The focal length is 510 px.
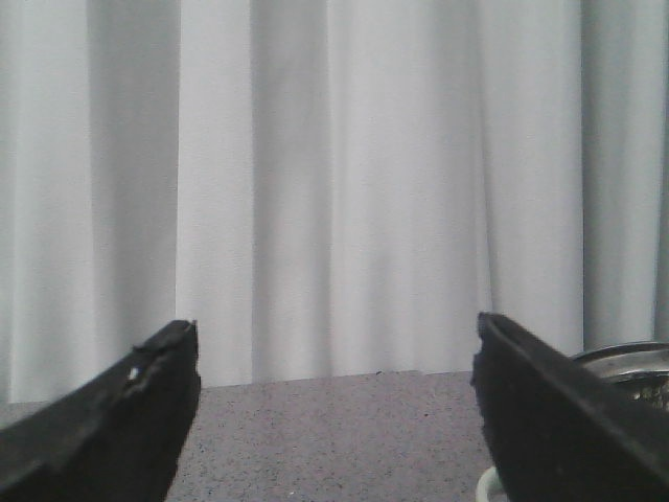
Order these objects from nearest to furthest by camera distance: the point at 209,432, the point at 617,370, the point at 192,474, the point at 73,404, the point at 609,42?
the point at 73,404 → the point at 617,370 → the point at 192,474 → the point at 209,432 → the point at 609,42

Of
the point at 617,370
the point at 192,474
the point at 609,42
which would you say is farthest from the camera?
the point at 609,42

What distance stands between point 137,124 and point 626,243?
1.962 feet

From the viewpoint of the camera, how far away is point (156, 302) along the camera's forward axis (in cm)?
61.9

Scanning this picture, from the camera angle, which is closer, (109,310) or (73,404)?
(73,404)

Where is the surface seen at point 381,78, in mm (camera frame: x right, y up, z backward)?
(52, 171, -585)

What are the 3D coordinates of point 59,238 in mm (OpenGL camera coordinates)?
(-308, -10, -581)

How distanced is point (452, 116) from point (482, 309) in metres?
0.233

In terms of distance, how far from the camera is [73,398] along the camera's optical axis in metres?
0.075

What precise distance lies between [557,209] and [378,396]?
0.301 meters

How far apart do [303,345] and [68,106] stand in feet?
1.235

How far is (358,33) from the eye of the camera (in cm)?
58.3

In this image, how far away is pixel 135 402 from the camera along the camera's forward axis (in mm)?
78

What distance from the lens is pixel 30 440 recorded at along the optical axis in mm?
65

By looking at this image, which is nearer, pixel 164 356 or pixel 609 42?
pixel 164 356

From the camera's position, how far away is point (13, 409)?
1.930 ft

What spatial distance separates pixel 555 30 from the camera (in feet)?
1.892

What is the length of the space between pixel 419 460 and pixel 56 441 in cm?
44.6

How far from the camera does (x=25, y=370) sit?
604 mm

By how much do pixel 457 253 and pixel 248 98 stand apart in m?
0.299

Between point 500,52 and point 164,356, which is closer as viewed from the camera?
point 164,356

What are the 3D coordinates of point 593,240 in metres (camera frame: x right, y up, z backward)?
(0.327, -0.012, -0.658)

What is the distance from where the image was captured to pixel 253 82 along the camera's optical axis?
571 mm
